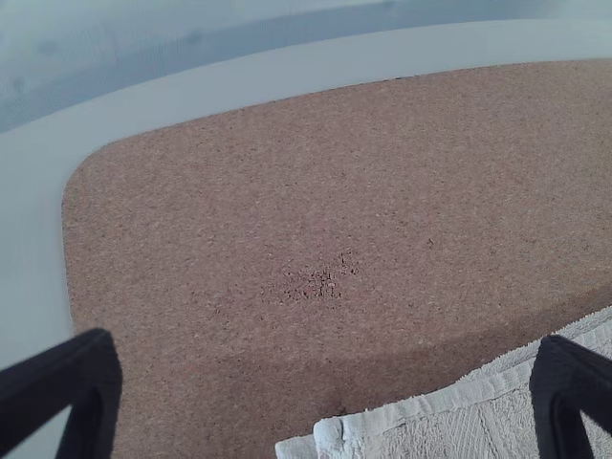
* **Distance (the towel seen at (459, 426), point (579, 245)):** 154 mm.
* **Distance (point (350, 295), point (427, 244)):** 50 mm.
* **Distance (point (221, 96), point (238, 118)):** 24 mm.
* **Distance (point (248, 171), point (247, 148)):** 16 mm.
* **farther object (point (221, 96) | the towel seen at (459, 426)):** Point (221, 96).
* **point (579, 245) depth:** 274 mm.
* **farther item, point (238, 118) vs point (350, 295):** Point (238, 118).
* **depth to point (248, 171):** 283 mm.
